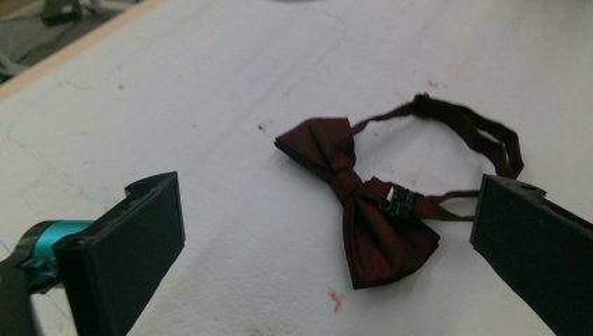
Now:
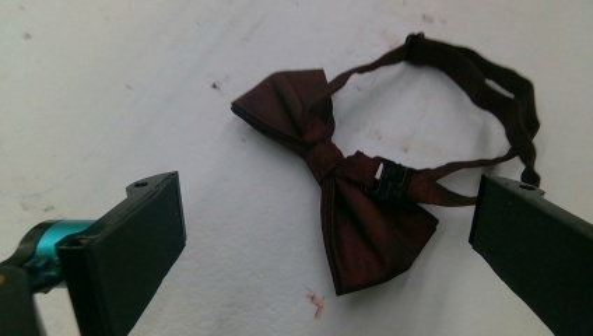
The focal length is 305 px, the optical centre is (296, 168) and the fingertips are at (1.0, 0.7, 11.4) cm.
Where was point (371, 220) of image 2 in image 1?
[383, 229]
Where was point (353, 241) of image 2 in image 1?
[368, 247]
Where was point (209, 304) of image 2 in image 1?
[246, 295]
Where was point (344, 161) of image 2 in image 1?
[363, 185]
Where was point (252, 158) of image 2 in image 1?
[288, 183]
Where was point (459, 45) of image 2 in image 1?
[457, 104]
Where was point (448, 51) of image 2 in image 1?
[448, 107]
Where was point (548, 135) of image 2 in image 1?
[533, 174]
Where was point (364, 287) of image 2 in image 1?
[377, 284]
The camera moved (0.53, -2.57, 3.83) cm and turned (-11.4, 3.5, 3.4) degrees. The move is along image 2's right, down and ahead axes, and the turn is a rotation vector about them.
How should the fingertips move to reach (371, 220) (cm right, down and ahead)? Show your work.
Same point in image 1: (383, 229)
Lens distortion: small
With the camera's turn undone = (383, 229) rotated by (11.4, -3.5, -3.4) degrees = (363, 163)
Disparity in y = 163 − 220 = -57 px
Pixels from centre = 163 − 168 = -5 px
Depth = (focal length × move down − pixels from centre × move ahead) / disparity = (305 × (-2.57) − (-5) × 3.83) / (-57) = (-783.85 − (-19.15)) / (-57) = -764.7 / (-57) = 13.4 cm
Right of the camera = (x − centre x) × depth / focal length = (371 − 296) × 13.4 / 305 = 3.3 cm
Down from the camera = (y − centre y) × depth / focal length = (220 − 168) × 13.4 / 305 = 2.3 cm
Offset = (right, down, depth) − fingertips = (3.3, 2.3, 13.4) − (1.0, 0.7, 11.4) = (2.3, 1.6, 2.0) cm
Between the fingers? no
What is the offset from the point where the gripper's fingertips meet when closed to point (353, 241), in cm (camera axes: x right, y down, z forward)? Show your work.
Same point in image 1: (368, 247)
Lens distortion: small
With the camera's turn undone = (368, 247) rotated by (11.4, -3.5, -3.4) degrees = (349, 180)
Disparity in y = 180 − 241 = -61 px
Pixels from centre = 180 − 168 = 12 px
Depth = (focal length × move down − pixels from centre × move ahead) / disparity = (305 × (-2.57) − 12 × 3.83) / (-61) = (-783.85 − 45.96) / (-61) = -829.81 / (-61) = 13.6 cm
Right of the camera = (x − centre x) × depth / focal length = (353 − 296) × 13.6 / 305 = 2.5 cm
Down from the camera = (y − centre y) × depth / focal length = (241 − 168) × 13.6 / 305 = 3.3 cm
Offset = (right, down, depth) − fingertips = (2.5, 3.3, 13.6) − (1.0, 0.7, 11.4) = (1.5, 2.6, 2.2) cm
Between the fingers? no
